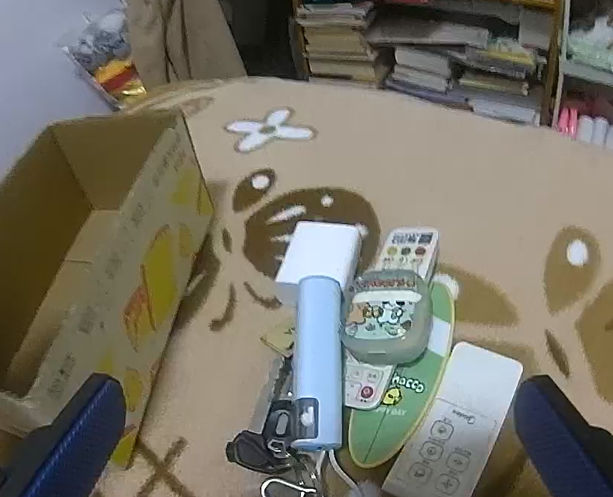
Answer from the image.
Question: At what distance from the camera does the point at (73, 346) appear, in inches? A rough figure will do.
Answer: That's 8 inches.

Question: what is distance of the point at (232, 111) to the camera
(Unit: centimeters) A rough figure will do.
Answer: It's 56 centimeters away.

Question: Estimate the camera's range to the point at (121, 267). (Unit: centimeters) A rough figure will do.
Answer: Roughly 26 centimeters.

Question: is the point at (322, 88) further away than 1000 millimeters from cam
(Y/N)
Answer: N.

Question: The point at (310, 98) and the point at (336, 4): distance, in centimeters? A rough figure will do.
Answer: ~66 centimeters

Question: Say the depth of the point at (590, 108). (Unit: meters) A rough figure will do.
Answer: About 1.00 meters.

